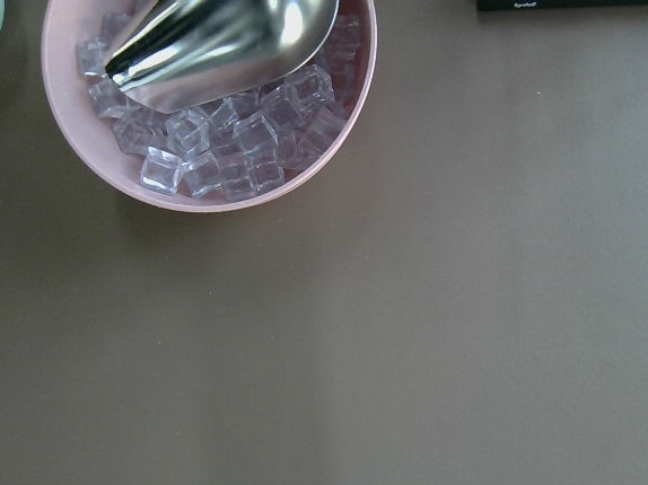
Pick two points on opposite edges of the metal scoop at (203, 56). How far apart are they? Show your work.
Actual span ≈ 13.3 cm
Edges: (107, 56), (311, 56)
Span in the image = 311 − 107 = 204 px
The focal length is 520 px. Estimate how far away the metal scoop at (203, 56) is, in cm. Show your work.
Distance from the camera = focal length × actual span / span in the image = 520 × 13.3 / 204 = 33.9 cm
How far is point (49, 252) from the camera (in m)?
0.411
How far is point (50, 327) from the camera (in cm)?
40.9
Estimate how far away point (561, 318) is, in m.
0.394
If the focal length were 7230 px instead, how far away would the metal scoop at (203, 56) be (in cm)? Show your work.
Distance from the camera = focal length × actual span / span in the image = 7230 × 13.3 / 204 = 471.4 cm
